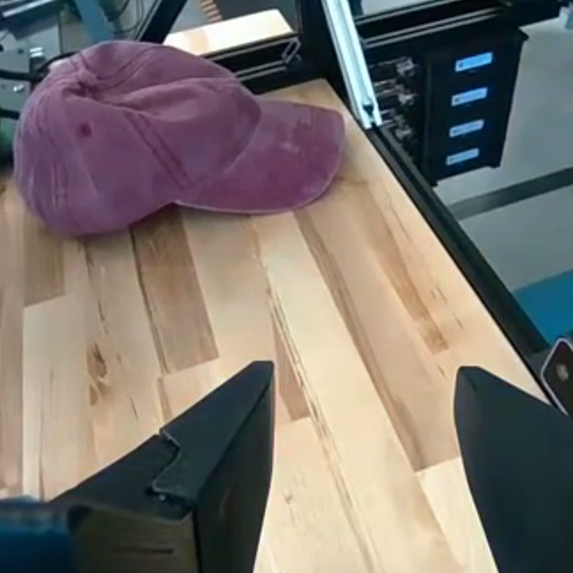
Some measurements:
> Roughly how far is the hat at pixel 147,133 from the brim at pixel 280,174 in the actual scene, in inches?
4.2 in
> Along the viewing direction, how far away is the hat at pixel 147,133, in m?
0.433 m
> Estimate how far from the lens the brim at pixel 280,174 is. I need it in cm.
47.2 cm
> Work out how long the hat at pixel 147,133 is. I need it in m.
0.255 m
